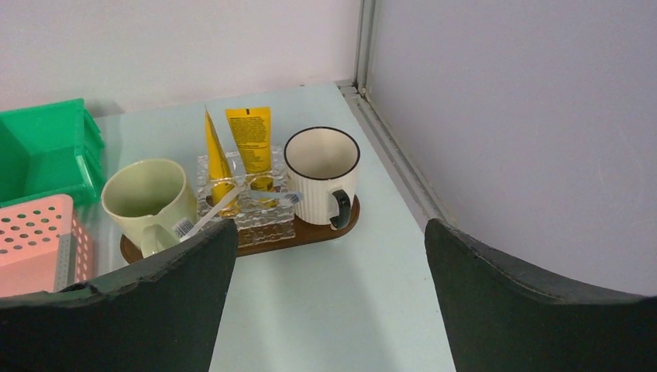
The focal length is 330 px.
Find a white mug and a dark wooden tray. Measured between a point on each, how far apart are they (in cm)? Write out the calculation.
White mug: pixel (322, 150), depth: about 42.9 cm
Dark wooden tray: pixel (308, 232), depth: about 43.4 cm
Difference in the image plane: about 10.8 cm
Depth difference = 43.4 - 42.9 = 0.5 cm
Distance = sqrt(difference in the image plane^2 + depth difference^2) = sqrt(10.8^2 + 0.5^2) = 10.8 cm
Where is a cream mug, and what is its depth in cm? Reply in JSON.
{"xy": [146, 197], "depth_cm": 39.8}
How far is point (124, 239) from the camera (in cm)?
41.1
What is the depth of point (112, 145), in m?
0.56
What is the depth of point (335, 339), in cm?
36.2
